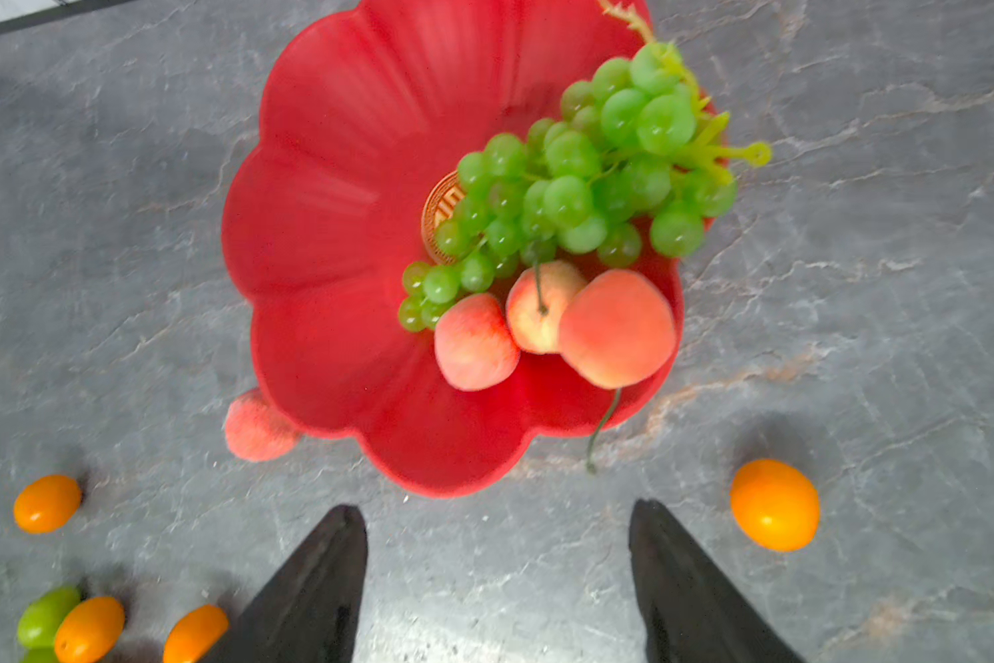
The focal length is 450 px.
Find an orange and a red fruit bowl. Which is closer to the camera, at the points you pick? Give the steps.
Orange: pixel (774, 504), depth ~ 18.1 cm
Red fruit bowl: pixel (368, 149), depth ~ 28.2 cm
Compare the depths: 18.1 < 28.2
Answer: orange
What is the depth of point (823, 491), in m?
0.20
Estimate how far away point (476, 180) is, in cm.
21.4
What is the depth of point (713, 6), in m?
0.24
